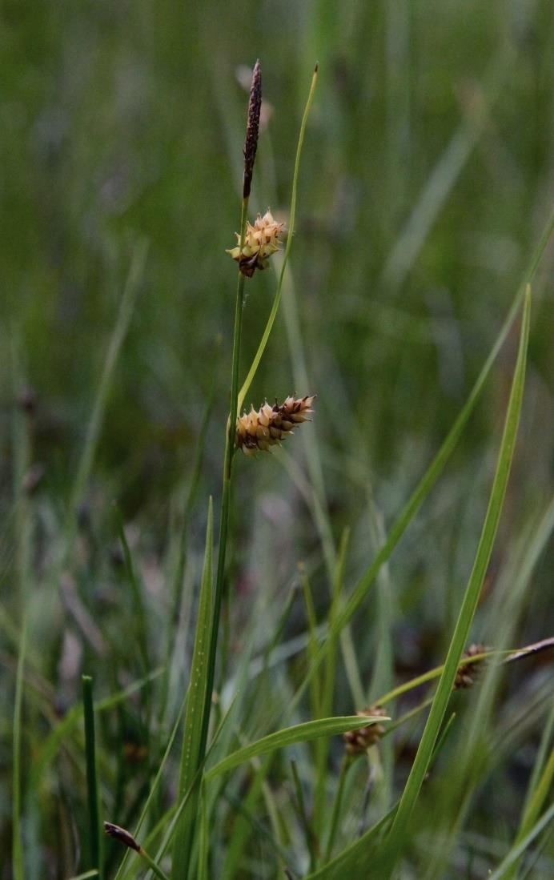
- Before I go further, how long is the lower female spikelet @ (270,423)?
- Lengthwise, the lower female spikelet @ (270,423) comes in at around 13 millimetres.
- How much is the distance from the lower female spikelet @ (270,423) to the yellow-green grass blade @ (466,604)?
- Taking depth into account, the lower female spikelet @ (270,423) and the yellow-green grass blade @ (466,604) are 41 millimetres apart.
